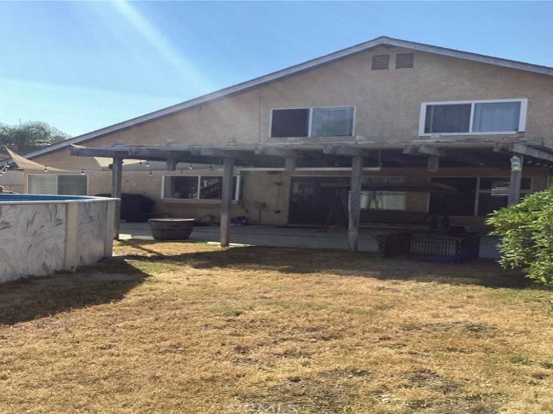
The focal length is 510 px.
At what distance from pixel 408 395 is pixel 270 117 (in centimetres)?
1390

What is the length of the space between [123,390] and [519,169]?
8.26m

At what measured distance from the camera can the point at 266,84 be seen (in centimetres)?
1655

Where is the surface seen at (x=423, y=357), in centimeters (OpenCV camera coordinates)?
(122, 125, 418)

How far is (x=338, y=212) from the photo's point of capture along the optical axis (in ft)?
58.6

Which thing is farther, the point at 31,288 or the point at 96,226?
the point at 96,226

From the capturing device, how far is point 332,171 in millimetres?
17970

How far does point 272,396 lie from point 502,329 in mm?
2764

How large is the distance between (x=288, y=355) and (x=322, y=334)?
28.2 inches

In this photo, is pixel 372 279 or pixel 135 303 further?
pixel 372 279

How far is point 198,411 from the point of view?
3.17m

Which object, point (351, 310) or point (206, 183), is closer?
point (351, 310)

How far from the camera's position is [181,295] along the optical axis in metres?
6.60

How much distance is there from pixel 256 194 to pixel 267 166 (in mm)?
2992

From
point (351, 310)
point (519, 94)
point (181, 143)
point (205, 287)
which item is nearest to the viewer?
point (351, 310)

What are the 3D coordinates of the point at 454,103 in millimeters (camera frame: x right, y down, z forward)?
(4900, -2861, 13862)

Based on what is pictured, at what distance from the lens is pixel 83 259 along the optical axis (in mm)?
8564

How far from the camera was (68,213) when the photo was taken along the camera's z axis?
26.2 feet

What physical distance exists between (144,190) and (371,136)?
10.5 meters

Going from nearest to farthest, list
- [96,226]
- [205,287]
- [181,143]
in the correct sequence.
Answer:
[205,287]
[96,226]
[181,143]

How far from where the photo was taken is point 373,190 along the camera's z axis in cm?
1690

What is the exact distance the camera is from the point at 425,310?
5.86 m

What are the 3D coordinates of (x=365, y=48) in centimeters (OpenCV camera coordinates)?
(260, -465, 1478)
